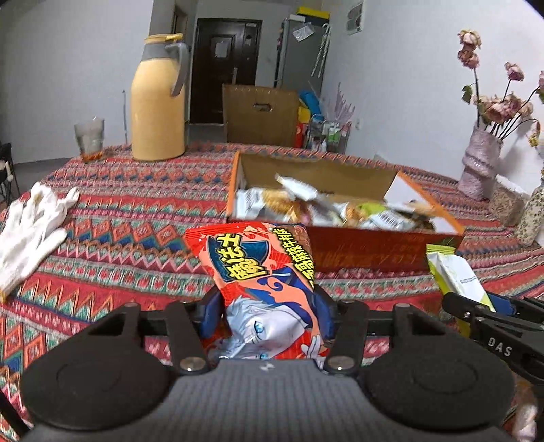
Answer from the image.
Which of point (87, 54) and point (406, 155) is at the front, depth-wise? point (406, 155)
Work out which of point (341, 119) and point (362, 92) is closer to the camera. point (362, 92)
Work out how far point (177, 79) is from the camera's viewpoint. roughly 1.5 ft
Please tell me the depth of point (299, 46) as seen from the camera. roughly 8.0 ft
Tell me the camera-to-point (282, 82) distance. roughly 8.7 ft
